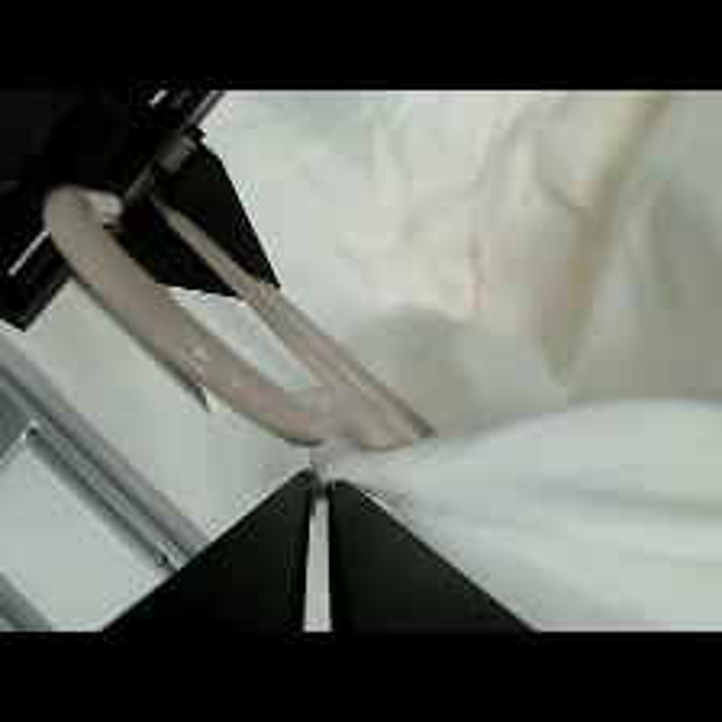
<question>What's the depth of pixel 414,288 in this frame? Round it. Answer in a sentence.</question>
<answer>Pixel 414,288 is at a depth of 40 centimeters.</answer>
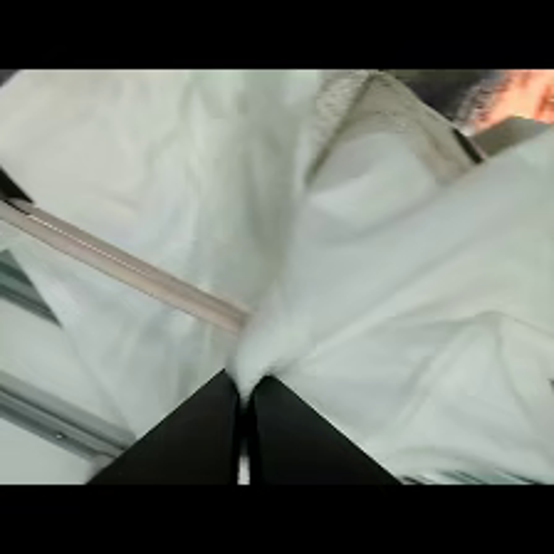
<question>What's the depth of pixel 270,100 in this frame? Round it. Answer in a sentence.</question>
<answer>Pixel 270,100 is at a depth of 44 centimeters.</answer>
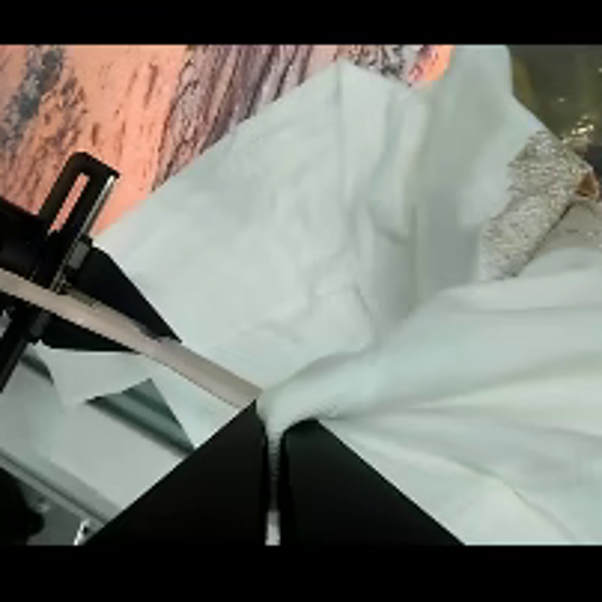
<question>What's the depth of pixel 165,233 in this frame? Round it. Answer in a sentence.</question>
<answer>Pixel 165,233 is at a depth of 53 centimeters.</answer>
